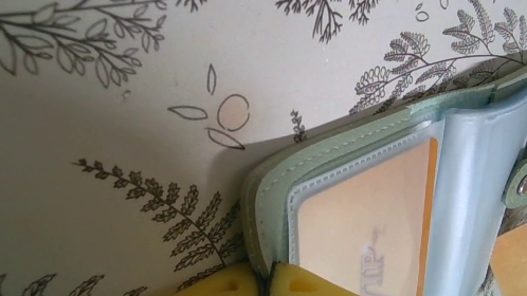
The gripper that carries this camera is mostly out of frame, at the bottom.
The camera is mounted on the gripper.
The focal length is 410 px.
- Gripper vs the card holder at (486, 118) in the camera picture: move up or move down to point straight at it?
A: down B: up
- B
- How much farther forward along the approach axis is the card holder at (486, 118) than the fingertips?
A: 8 centimetres B: 5 centimetres
- B
- Advance the TCP 0.98 centimetres along its approach direction: would it remain short of the wallet at (386, 203)?
A: No B: Yes
- B
- The wallet at (386, 203): left or right of the hand?
A: left B: right
- B
- Is the card holder at (486, 118) to the gripper's left or to its right?
A: left B: right
- B
